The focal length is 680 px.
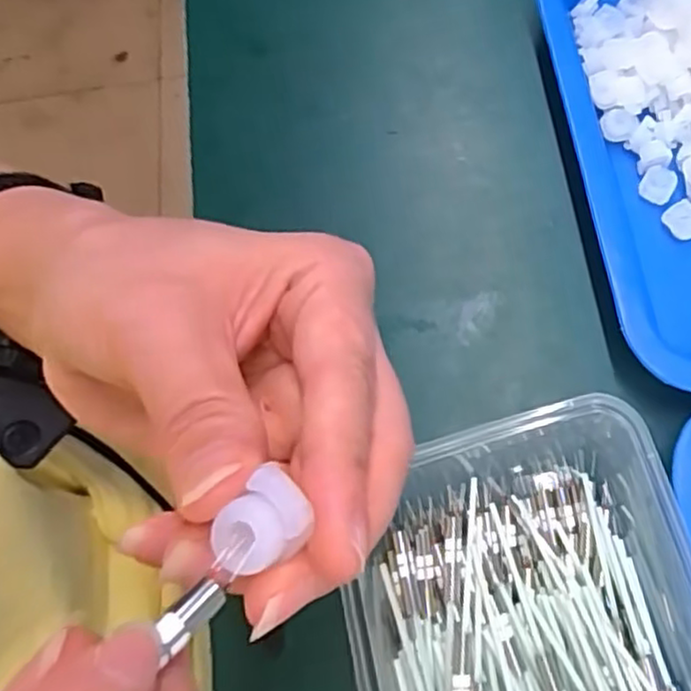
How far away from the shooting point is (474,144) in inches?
13.59

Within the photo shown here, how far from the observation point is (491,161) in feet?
1.119

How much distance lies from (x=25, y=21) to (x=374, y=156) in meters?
1.213

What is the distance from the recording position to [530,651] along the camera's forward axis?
25.6cm

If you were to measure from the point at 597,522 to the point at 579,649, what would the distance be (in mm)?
45

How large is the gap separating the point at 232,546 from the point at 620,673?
0.600ft

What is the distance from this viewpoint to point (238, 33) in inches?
15.54

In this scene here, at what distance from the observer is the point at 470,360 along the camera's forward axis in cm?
31.4

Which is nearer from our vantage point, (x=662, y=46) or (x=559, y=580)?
(x=559, y=580)

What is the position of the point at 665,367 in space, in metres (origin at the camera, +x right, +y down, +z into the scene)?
(0.136, 0.009, 0.266)

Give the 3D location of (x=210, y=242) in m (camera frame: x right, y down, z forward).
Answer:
(-0.031, -0.028, 0.185)

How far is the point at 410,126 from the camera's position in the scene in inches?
14.03

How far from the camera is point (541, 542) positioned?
0.268 meters

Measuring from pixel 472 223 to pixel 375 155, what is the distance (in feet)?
0.215

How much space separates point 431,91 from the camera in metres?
0.358

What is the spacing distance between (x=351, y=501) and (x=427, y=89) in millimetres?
281

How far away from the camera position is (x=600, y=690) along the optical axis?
0.249 m

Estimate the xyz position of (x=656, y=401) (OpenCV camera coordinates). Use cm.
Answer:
(14.0, 2.5, 28.4)

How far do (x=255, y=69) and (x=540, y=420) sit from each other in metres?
0.260
